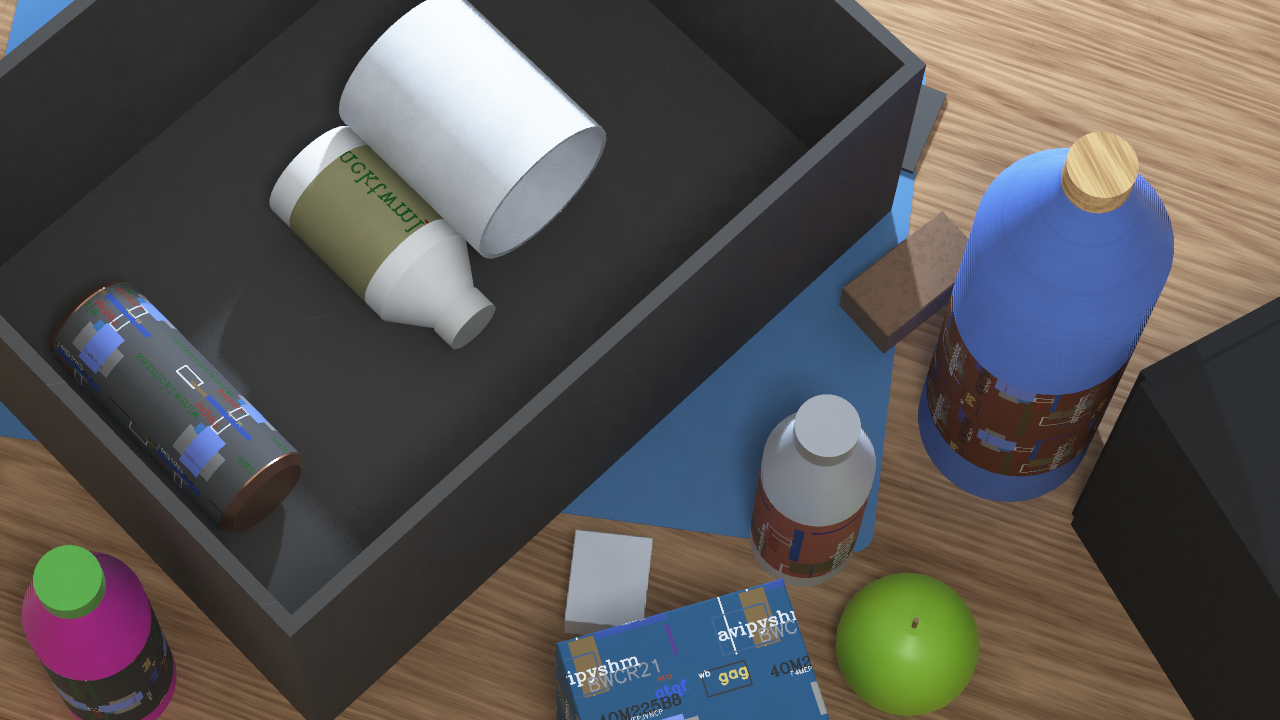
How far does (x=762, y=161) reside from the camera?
1633 mm

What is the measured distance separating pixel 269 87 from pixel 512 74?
170mm

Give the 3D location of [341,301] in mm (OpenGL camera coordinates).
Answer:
(-152, 30, -1600)

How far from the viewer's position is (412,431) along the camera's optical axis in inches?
62.03

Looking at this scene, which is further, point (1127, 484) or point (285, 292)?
point (285, 292)

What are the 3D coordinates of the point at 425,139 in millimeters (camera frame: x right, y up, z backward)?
(-105, 107, -1529)

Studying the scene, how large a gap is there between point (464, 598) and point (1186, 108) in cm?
46.3

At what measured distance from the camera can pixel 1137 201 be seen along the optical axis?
4.362 ft

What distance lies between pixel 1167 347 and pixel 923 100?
0.599 feet

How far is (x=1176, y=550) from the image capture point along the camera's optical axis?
56.72 inches

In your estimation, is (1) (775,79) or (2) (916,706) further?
(1) (775,79)

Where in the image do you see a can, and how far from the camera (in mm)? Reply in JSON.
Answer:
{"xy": [176, 406], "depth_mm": 1521}

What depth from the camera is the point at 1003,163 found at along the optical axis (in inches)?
64.54

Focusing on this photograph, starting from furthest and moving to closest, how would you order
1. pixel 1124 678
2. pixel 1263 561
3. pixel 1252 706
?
pixel 1124 678, pixel 1252 706, pixel 1263 561

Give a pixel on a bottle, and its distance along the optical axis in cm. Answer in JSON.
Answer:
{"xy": [381, 237], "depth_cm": 155.0}

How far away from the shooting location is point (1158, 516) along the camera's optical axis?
4.729ft

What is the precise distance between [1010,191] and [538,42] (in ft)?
1.244

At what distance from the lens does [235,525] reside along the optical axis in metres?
1.527

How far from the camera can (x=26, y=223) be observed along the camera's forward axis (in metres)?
1.589
